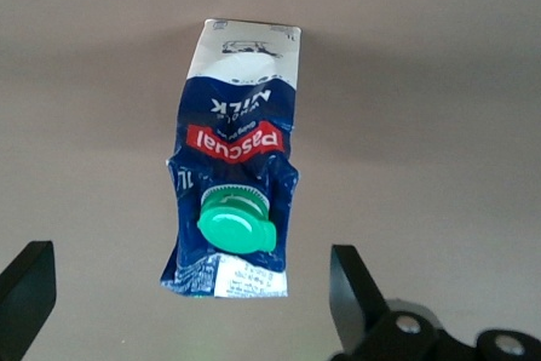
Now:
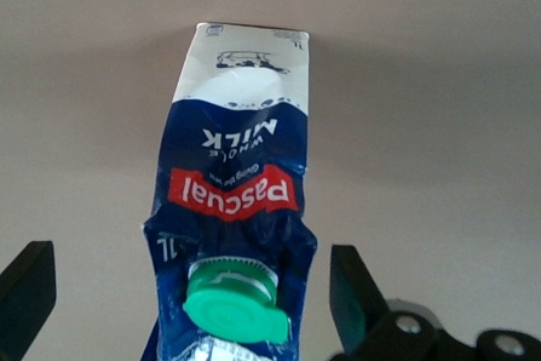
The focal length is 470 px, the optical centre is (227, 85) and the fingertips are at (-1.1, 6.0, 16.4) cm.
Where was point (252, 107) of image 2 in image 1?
[251, 82]
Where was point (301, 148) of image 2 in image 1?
[289, 112]
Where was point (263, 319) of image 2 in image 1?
[257, 231]
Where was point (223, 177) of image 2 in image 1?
[227, 133]
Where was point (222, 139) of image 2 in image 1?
[226, 107]
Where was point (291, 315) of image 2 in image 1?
[278, 230]
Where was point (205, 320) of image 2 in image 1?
[214, 235]
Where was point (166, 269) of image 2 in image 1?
[184, 197]
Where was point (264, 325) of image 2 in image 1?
[258, 236]
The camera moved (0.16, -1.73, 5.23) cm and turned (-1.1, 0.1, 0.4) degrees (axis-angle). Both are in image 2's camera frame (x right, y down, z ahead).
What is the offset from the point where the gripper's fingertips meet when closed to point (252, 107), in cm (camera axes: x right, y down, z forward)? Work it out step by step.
Same point in image 1: (251, 82)
Lens distortion: small
Without the rotation = (251, 82) rotated by (1.1, -0.1, -0.4) degrees = (250, 73)
Parallax in y = 73 - 107 = -34 px
Pixels from centre = 73 - 85 = -12 px
Depth = (focal length * move down - pixels from centre * move ahead) / parallax = (470 * (-1.73) - (-12) * 5.23) / (-34) = (-813.1 - (-62.76)) / (-34) = -750.34 / (-34) = 22.1 cm
Right of the camera = (x - centre x) * depth / focal length = (252 - 227) * 22.1 / 470 = 1.2 cm
Down from the camera = (y - centre y) * depth / focal length = (107 - 85) * 22.1 / 470 = 1.0 cm
From the fingertips = (right, down, depth) - fingertips = (1.2, 1.0, 22.1) - (-1.1, 6.0, 16.4) = (2.3, -5.0, 5.7) cm
Between the fingers? no
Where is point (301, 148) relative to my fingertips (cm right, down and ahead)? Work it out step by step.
Same point in image 1: (289, 112)
Lens distortion: small
Without the rotation = (289, 112) rotated by (1.1, -0.1, -0.4) degrees = (288, 103)
Parallax in y = 103 - 148 = -45 px
Pixels from centre = 103 - 85 = 18 px
Depth = (focal length * move down - pixels from centre * move ahead) / parallax = (470 * (-1.73) - 18 * 5.23) / (-45) = (-813.1 - 94.14) / (-45) = -907.24 / (-45) = 20.2 cm
Right of the camera = (x - centre x) * depth / focal length = (301 - 227) * 20.2 / 470 = 3.2 cm
Down from the camera = (y - centre y) * depth / focal length = (148 - 85) * 20.2 / 470 = 2.7 cm
From the fingertips = (right, down, depth) - fingertips = (3.2, 2.7, 20.2) - (-1.1, 6.0, 16.4) = (4.3, -3.3, 3.8) cm
Between the fingers? no
